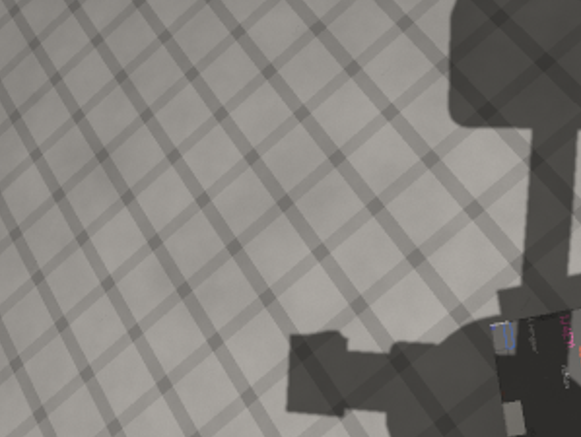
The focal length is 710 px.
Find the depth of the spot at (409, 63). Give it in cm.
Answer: 39.1
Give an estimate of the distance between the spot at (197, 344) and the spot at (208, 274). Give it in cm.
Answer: 3.9
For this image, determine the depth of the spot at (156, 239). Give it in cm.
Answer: 43.0
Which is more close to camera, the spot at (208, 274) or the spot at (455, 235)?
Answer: spot at (455, 235)
